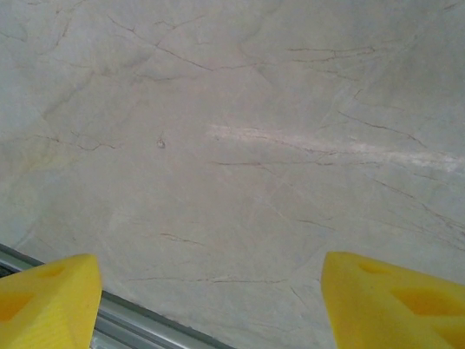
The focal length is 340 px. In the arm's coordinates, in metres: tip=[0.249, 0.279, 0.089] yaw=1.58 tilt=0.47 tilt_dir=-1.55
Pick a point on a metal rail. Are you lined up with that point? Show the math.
Metal rail: pixel (147, 323)
Where the gripper would land: (286, 148)
Offset right in the image ≈ -0.104 m
Offset up in the image ≈ -0.196 m
Image right, in the arm's axes = (cos(yaw), sin(yaw)) = (cos(1.58), sin(1.58)) = (-0.009, 1.000)
Image up, in the arm's axes = (-sin(yaw), cos(yaw)) = (-1.000, -0.009)
Move = offset right × image right + offset up × image up = -0.104 × (-0.009, 1.000) + (-0.196) × (-1.000, -0.009) = (0.197, -0.102) m
Target = tip + move = (0.249, 0.279) + (0.197, -0.102) = (0.446, 0.177) m
Distance to move = √(0.197² + (-0.102)²) = 0.222 m
Lined up (within 0.02 m)? 0.222 ≥ 0.02, so no
